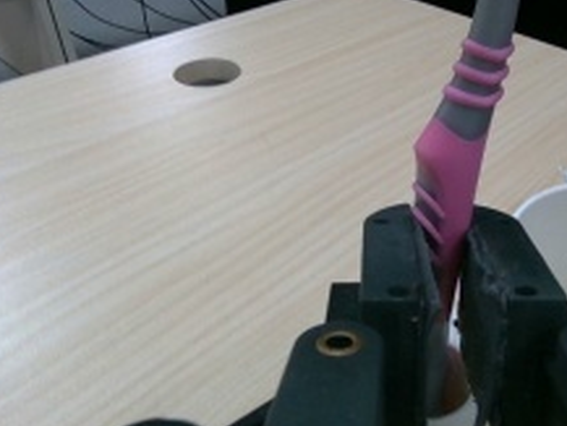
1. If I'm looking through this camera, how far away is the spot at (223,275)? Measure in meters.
0.276 m
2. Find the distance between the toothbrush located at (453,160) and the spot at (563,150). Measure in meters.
0.304 m
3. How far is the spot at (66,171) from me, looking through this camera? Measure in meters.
0.350 m
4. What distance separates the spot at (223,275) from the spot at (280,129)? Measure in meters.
0.135 m
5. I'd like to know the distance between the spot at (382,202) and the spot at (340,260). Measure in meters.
0.052 m
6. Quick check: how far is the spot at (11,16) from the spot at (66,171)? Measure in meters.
1.690 m
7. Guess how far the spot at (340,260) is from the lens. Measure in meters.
0.278 m
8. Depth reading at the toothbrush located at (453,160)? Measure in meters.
0.086 m
